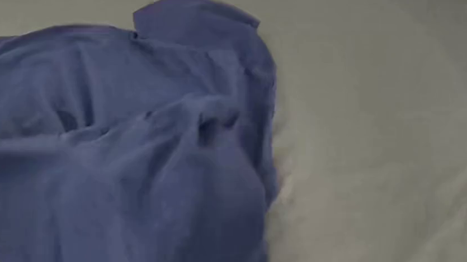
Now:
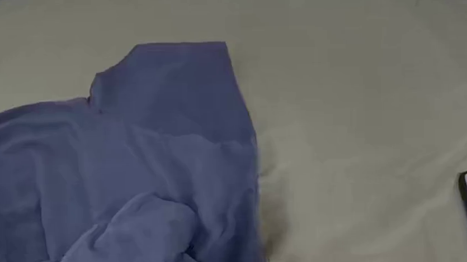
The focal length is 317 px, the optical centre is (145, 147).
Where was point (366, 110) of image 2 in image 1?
[382, 122]
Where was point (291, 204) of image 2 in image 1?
[308, 225]
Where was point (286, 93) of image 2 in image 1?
[298, 96]
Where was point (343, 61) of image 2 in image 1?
[356, 66]
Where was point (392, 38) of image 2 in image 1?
[403, 47]
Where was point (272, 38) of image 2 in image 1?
[280, 35]
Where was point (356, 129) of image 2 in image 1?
[374, 142]
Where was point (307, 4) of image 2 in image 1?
[315, 2]
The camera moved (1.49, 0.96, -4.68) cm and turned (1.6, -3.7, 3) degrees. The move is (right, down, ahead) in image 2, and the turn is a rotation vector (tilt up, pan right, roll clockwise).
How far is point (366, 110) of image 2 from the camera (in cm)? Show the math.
Same point in image 1: (382, 122)
Lens distortion: too large to triangulate
Estimated depth ~ 31.2 cm
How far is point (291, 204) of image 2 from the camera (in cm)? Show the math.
Same point in image 1: (308, 225)
Lens distortion: too large to triangulate
Estimated depth ~ 25.7 cm
